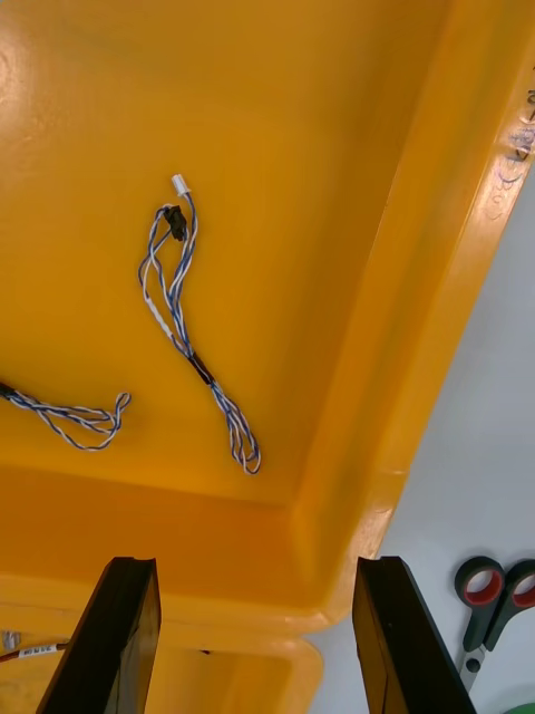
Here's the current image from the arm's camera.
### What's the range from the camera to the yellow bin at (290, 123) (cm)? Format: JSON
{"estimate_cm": 18.9}

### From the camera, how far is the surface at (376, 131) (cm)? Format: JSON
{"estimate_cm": 19.3}

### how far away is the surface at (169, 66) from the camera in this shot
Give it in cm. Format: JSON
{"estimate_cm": 17.8}

